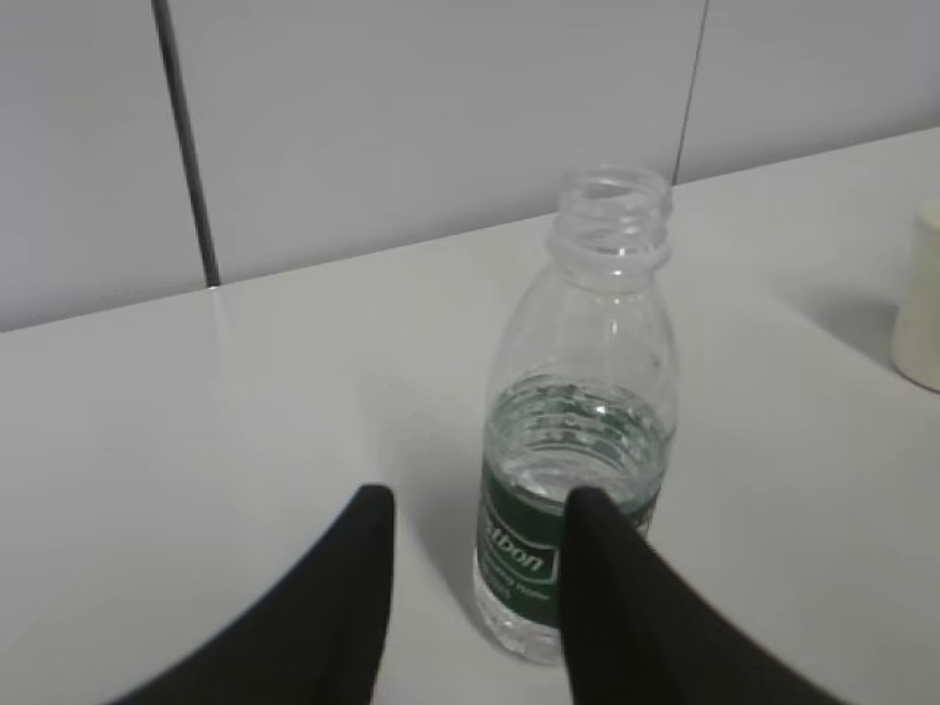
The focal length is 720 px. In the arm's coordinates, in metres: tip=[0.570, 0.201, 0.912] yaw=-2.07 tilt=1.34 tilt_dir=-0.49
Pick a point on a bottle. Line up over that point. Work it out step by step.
Bottle: at (582, 395)
Going straight down, the gripper lands: below the image
Gap right in the image ≈ 0.029 m
Gap up in the image ≈ 0.079 m
Image right, in the arm's axes = (cos(yaw), sin(yaw)) = (cos(-2.07), sin(-2.07)) = (-0.479, -0.878)
Image up, in the arm's axes = (-sin(yaw), cos(yaw)) = (0.878, -0.479)
Move = gap right × image right + gap up × image up = 0.029 × (-0.479, -0.878) + 0.079 × (0.878, -0.479) = (0.055, -0.063) m
New position = tip + move = (0.570, 0.201) + (0.055, -0.063) = (0.625, 0.138) m
Distance to move = √(0.055² + (-0.063)²) = 0.084 m
Lined up to begin with (within 0.02 m)? 0.084 ≥ 0.02, so no
